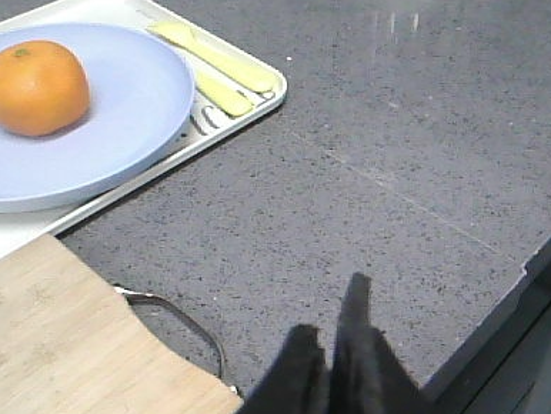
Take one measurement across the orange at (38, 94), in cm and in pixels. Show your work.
Real span ≈ 6.6 cm
Endpoints: (13, 46), (56, 130)
Span in the image = √((56 − 13)² + (130 − 46)²) = 94 px
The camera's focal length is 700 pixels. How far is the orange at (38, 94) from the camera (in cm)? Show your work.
Depth = focal length × real span / span in the image = 700 × 6.6 / 94 = 49.1 cm
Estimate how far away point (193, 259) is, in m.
0.457
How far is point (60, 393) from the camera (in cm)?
36.7
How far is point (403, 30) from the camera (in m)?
0.672
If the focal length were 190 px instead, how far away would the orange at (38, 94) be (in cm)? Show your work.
Depth = focal length × real span / span in the image = 190 × 6.6 / 94 = 13.3 cm
